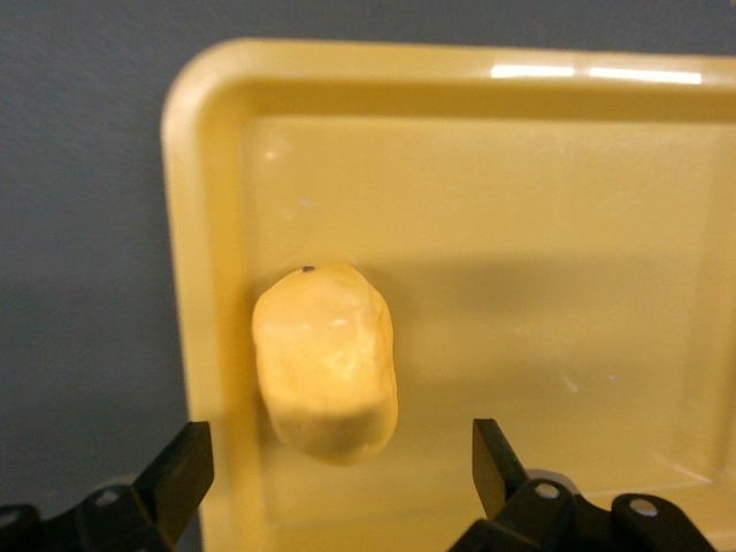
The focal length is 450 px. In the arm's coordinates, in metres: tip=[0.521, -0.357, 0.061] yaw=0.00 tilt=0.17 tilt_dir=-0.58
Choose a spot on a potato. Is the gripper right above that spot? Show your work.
Potato: pixel (328, 359)
Spot straight below the gripper: (340, 428)
Gap right in the picture ≈ -0.004 m
Gap up in the picture ≈ 0.029 m
Picture right, in the arm's axes = (cos(yaw), sin(yaw)) = (cos(0.00), sin(0.00)) = (1.000, 0.000)
Picture up, in the arm's axes = (-sin(yaw), cos(yaw)) = (0.000, 1.000)
Move = gap right × picture right + gap up × picture up = -0.004 × (1.000, 0.000) + 0.029 × (0.000, 1.000) = (-0.004, 0.029) m
Target = tip + move = (0.521, -0.357) + (-0.004, 0.029) = (0.517, -0.328) m
Length of the move = √((-0.004)² + 0.029²) = 0.029 m
Lined up (within 0.02 m)? 0.029 ≥ 0.02, so no
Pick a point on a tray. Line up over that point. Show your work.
Tray: pixel (483, 81)
Spot straight below the gripper: (340, 428)
Gap right in the picture ≈ 0.067 m
Gap up in the picture ≈ 0.140 m
Picture right, in the arm's axes = (cos(yaw), sin(yaw)) = (cos(0.00), sin(0.00)) = (1.000, 0.000)
Picture up, in the arm's axes = (-sin(yaw), cos(yaw)) = (0.000, 1.000)
Move = gap right × picture right + gap up × picture up = 0.067 × (1.000, 0.000) + 0.140 × (0.000, 1.000) = (0.067, 0.140) m
Target = tip + move = (0.521, -0.357) + (0.067, 0.140) = (0.588, -0.217) m
Length of the move = √(0.067² + 0.140²) = 0.155 m
Lined up before the move (within 0.02 m)? 0.155 ≥ 0.02, so no
